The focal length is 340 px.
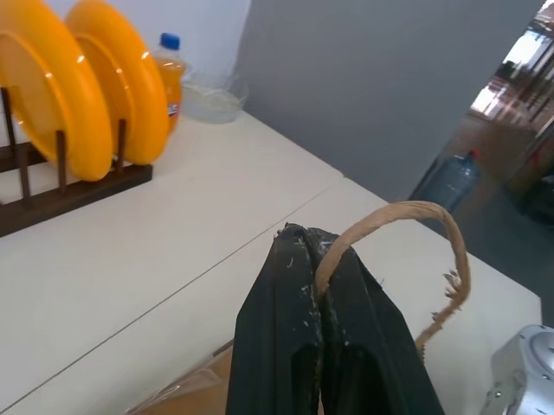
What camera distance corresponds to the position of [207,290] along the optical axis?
360 millimetres

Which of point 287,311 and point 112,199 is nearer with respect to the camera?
point 287,311

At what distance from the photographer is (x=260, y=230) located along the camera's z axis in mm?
463

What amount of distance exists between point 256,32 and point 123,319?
69.4cm

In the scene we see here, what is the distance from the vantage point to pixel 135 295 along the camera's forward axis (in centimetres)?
33.0

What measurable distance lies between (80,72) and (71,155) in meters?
0.096

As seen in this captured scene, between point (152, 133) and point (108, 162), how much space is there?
2.28 inches

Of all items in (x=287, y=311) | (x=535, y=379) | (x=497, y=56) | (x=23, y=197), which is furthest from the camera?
(x=497, y=56)

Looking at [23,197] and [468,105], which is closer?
[23,197]

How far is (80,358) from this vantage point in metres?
0.271

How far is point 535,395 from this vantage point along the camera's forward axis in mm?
230

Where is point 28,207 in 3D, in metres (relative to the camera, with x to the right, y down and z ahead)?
(-0.258, -0.005, 0.355)

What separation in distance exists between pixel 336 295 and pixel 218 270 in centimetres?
33.3

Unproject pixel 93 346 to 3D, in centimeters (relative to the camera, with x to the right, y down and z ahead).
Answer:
(-15.0, 11.1, 28.1)

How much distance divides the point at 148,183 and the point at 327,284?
444 mm

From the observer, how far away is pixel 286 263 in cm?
7.3

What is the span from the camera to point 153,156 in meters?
0.421

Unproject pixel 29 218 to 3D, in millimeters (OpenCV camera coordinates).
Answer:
(-256, 7, 354)

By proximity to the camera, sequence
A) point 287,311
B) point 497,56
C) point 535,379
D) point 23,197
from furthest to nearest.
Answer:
point 497,56
point 23,197
point 535,379
point 287,311

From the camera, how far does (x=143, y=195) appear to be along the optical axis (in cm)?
44.6

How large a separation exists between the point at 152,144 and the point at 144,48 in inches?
4.10

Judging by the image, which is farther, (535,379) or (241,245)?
(241,245)

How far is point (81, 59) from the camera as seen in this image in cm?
29.7
